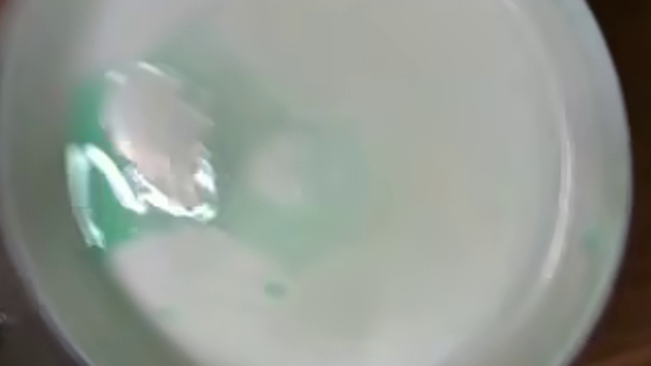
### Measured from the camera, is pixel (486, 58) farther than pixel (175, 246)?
No

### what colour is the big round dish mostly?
It's mostly white.

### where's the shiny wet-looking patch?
in the round dish

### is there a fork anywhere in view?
No, there's no fork in view.

